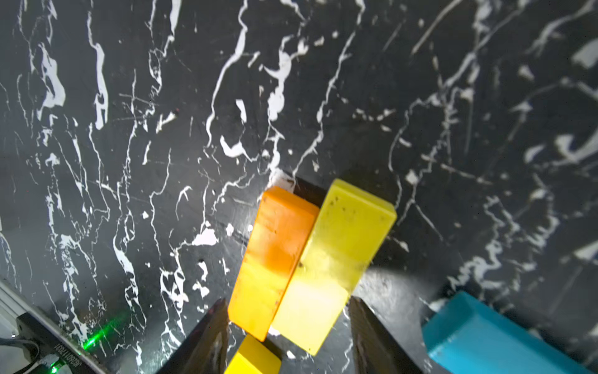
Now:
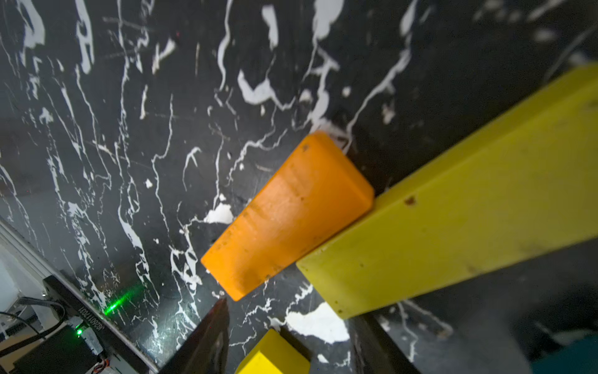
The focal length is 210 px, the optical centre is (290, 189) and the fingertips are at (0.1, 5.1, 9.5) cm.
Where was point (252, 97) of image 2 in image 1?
[230, 153]
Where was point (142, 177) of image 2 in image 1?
[140, 209]
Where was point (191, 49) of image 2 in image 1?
[186, 119]
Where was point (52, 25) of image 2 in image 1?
[72, 93]
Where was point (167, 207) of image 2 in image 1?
[160, 234]
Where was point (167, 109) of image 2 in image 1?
[165, 158]
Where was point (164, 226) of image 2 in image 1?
[156, 251]
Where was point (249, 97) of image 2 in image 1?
[228, 152]
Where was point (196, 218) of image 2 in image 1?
[185, 242]
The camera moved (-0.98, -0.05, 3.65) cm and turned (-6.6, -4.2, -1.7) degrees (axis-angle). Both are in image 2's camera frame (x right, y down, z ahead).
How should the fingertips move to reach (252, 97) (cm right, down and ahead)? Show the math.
In image 1: (230, 153)
Lens distortion: small, but non-square pixels can throw off triangulation
Depth by eye ≈ 8.3 cm
Right of the camera ≈ -1.5 cm
Down from the camera ≈ -3.4 cm
From the fingertips = (right, down, depth) - fingertips = (-1.5, -3.4, 8.3) - (0.1, 5.1, 9.5) = (-1.6, -8.5, -1.2) cm
Between the fingers? no
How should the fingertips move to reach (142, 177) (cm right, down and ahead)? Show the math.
In image 1: (140, 209)
Lens distortion: small
Corrected for the turn = (140, 209) rotated by (6.6, 4.2, 1.7) degrees = (162, 180)
Disparity in x = 162 - 142 = 20 px
Pixels from centre = 162 - 290 = -128 px
Depth = (focal length * move right - pixels from centre * move ahead) / disparity = (210 * (-0.98) - (-128) * 3.65) / 20 = (-205.8 - (-467.2)) / 20 = 261.4 / 20 = 13.1 cm
Right of the camera = (x - centre x) * depth / focal length = (142 - 290) * 13.1 / 210 = -9.2 cm
Down from the camera = (y - centre y) * depth / focal length = (177 - 189) * 13.1 / 210 = -0.7 cm
From the fingertips = (right, down, depth) - fingertips = (-9.2, -0.7, 13.1) - (0.1, 5.1, 9.5) = (-9.3, -5.8, 3.6) cm
Between the fingers? no
